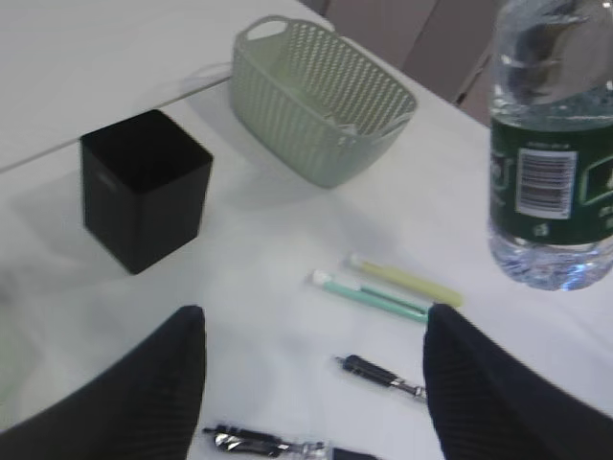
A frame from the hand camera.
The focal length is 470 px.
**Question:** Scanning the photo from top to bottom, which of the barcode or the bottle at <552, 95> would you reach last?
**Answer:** The barcode.

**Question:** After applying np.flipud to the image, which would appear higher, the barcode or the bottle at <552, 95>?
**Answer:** The barcode.

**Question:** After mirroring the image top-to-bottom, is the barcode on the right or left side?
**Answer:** Right.

